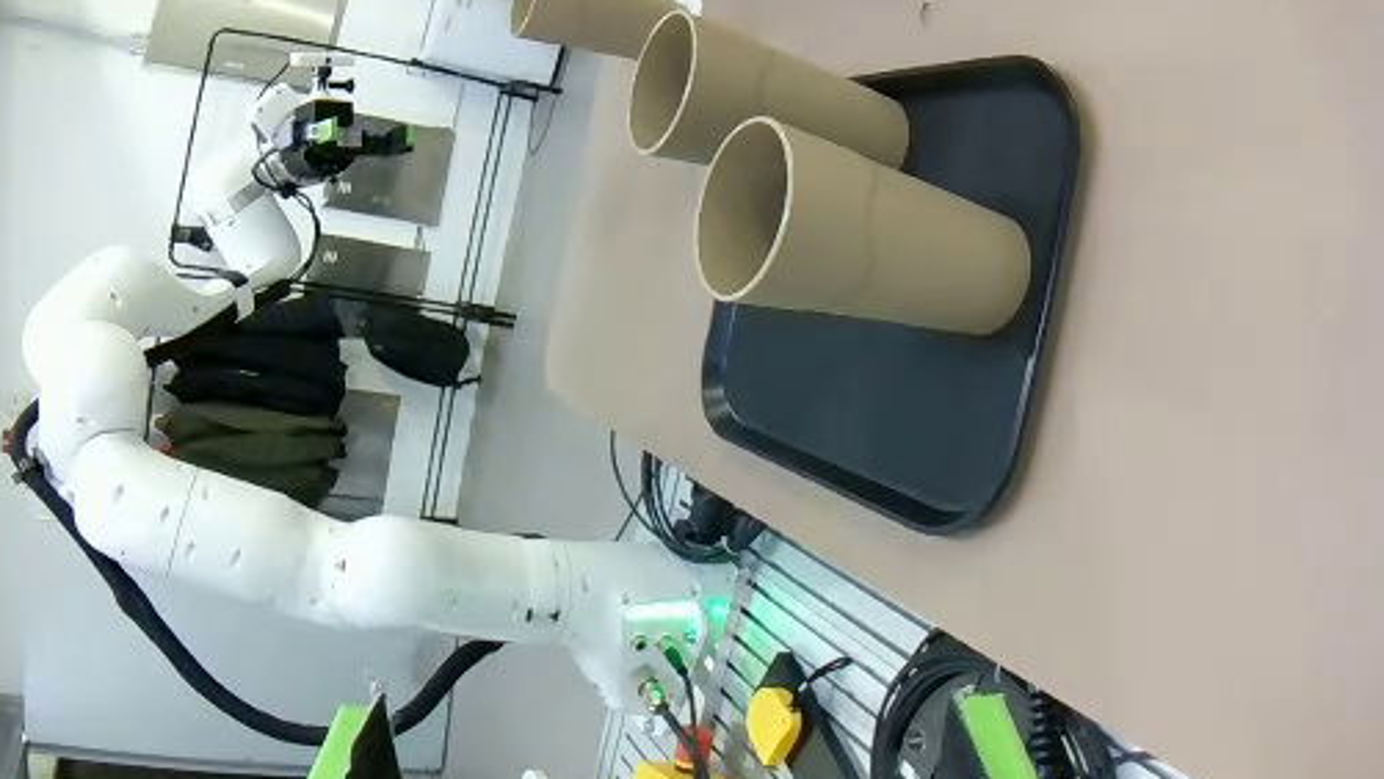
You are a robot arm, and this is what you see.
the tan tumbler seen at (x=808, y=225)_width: 2.9 inches
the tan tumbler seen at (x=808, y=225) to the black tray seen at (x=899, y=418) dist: 7.7 inches
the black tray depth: 22.6 inches
